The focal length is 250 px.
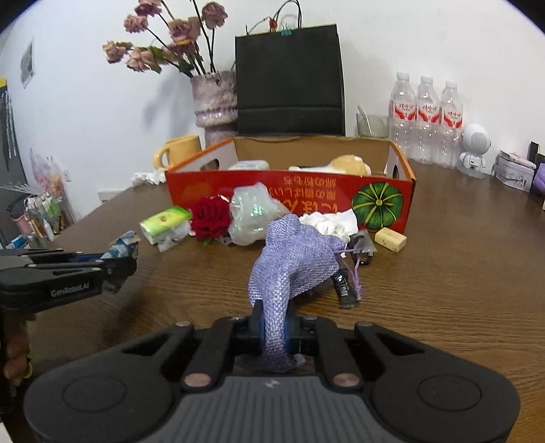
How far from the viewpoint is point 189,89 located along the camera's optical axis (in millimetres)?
691

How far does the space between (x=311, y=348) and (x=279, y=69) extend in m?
0.596

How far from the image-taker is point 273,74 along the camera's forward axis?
19.55 inches

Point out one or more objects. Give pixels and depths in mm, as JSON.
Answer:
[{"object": "cream block", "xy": [390, 238], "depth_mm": 260}, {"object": "small black stick", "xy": [345, 289], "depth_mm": 214}, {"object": "lilac woven drawstring pouch", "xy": [293, 259], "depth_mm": 136}]

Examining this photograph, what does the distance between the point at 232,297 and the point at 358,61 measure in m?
0.639

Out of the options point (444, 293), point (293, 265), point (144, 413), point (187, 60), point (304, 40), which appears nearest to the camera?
point (144, 413)

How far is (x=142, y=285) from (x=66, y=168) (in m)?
1.606

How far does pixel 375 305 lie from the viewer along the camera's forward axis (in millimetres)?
204

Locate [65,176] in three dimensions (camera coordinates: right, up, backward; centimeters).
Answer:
(-138.7, 46.1, -122.2)

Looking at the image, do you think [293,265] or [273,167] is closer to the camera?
[293,265]

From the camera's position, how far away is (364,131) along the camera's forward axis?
21.74 inches

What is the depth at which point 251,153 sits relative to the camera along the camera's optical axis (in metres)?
0.524

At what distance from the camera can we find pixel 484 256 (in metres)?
0.234

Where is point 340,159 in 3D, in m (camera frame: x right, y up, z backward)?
(0.101, 0.128, -0.355)

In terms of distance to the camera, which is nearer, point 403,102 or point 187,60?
point 403,102

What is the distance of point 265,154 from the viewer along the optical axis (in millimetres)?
515

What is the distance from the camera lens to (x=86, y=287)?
14.1cm

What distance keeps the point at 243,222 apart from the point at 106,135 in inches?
43.78
